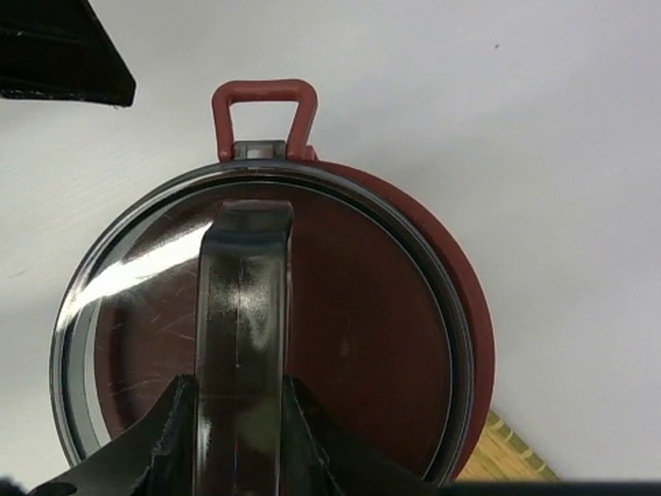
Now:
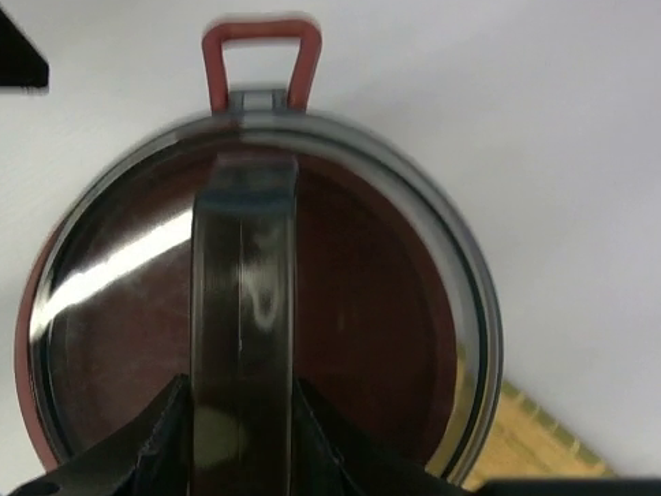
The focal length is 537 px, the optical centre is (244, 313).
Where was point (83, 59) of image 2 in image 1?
[146, 90]
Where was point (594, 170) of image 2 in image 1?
[614, 241]
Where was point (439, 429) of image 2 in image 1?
moved
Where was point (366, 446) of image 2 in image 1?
on the gripper
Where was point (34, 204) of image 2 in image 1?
[84, 217]
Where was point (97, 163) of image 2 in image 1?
[147, 186]
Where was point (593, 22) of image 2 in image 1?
[622, 106]
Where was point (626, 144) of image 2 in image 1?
[646, 220]
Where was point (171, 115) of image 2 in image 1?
hidden
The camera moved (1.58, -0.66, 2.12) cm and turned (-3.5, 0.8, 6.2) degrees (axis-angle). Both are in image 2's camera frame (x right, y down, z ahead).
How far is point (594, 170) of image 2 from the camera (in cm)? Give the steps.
In image 1: (614, 241)
Lens distortion: small
Without the rotation = (614, 241) rotated by (3.5, -0.8, -6.2) degrees = (596, 169)
Parallax in x = 596 − 594 = 2 px, too small to triangulate
Depth ≈ 37.9 cm
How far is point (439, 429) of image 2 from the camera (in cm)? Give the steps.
In image 1: it moved, so can't triangulate
Depth ≈ 16.6 cm
